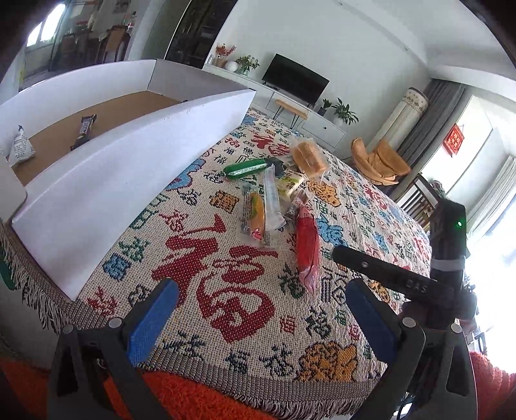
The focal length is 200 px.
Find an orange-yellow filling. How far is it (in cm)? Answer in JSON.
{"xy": [253, 213], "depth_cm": 24.1}
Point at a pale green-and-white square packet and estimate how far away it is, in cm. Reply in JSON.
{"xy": [290, 184], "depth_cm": 33.3}
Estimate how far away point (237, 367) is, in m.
0.132
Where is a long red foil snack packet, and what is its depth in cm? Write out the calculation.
Location: (308, 246)
Endpoints: (295, 250), (320, 250)
Span in pixels = 320 - 295 = 25 px
True span ≈ 3.0 cm
Distance from the camera = focal length × true span / span in pixels = 200 × 3.0 / 25 = 24.0 cm
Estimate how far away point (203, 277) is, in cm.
17.8
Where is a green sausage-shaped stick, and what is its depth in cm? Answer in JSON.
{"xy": [247, 168], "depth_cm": 30.5}
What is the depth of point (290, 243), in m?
0.266
